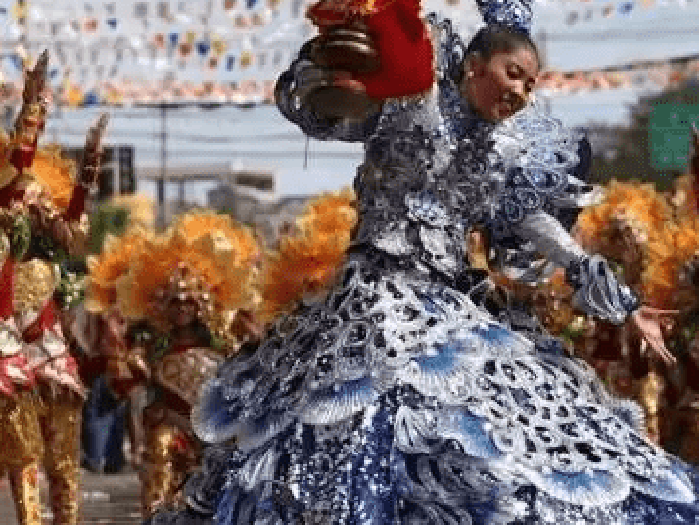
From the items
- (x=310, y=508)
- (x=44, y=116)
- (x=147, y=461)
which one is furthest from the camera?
(x=147, y=461)

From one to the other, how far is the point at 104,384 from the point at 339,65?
19.6 meters

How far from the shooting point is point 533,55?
29.6 feet

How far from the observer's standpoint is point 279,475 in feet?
27.4

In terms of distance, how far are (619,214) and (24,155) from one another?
7.32 metres

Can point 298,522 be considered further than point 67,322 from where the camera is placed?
No

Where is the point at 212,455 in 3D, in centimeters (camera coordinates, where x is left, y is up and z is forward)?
(42, -59, 877)

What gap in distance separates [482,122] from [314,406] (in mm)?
1153

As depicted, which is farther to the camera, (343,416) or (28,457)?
(28,457)

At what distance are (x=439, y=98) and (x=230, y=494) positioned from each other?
4.73 ft

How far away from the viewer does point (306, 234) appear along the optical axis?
15.8m

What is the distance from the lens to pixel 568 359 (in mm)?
8879

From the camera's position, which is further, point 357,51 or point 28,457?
point 28,457

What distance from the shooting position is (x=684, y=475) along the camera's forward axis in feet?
28.2

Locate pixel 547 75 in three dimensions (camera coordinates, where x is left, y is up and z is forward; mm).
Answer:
(-2494, 2359, 36014)

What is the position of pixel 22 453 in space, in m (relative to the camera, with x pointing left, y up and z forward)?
(1.71, -1.00, 15.03)

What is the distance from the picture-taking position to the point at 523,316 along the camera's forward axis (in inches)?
355

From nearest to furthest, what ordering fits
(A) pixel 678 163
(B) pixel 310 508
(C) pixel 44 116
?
(B) pixel 310 508
(C) pixel 44 116
(A) pixel 678 163

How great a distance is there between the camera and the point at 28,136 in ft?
46.9

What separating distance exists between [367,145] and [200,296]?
27.6 ft

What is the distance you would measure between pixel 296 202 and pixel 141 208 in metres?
3.71

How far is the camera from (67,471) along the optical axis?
17.1 metres

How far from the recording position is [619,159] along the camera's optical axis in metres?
66.1
